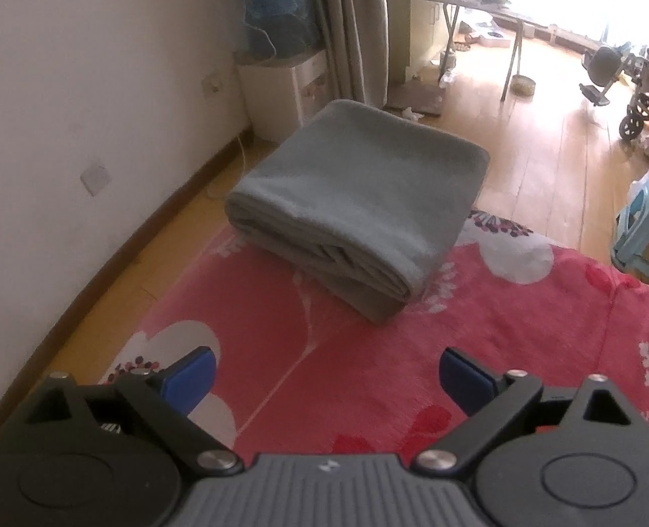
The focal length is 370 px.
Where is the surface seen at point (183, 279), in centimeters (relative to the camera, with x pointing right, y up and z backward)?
(-18.2, -2.0, -46.4)

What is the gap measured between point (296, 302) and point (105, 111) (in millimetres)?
867

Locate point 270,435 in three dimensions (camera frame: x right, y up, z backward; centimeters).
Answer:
(-5.3, -16.5, -33.3)

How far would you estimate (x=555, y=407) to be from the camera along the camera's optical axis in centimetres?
8.0

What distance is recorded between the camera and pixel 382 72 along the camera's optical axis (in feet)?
4.317

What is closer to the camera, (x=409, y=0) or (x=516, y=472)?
(x=516, y=472)

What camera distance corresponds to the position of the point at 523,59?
1804 mm

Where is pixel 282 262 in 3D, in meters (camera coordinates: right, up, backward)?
(-0.050, 0.002, -0.446)

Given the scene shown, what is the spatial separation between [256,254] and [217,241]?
70 mm

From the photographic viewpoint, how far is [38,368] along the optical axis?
0.902m

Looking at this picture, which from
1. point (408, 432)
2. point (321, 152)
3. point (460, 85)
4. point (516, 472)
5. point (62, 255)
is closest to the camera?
point (516, 472)

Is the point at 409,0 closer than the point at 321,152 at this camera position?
No

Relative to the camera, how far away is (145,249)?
116.9cm

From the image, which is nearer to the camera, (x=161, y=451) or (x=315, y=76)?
(x=161, y=451)

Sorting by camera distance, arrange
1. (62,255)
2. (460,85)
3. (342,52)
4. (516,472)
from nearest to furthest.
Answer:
1. (516,472)
2. (62,255)
3. (342,52)
4. (460,85)

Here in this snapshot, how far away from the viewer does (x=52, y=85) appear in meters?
0.679

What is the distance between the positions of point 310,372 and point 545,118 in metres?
1.690

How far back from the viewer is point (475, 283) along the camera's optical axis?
0.409m

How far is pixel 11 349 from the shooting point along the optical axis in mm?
810

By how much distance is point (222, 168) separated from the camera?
1.359m

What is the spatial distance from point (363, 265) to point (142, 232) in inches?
40.30

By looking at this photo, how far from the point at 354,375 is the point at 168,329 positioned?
8.76 inches

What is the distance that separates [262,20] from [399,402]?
45.91 inches
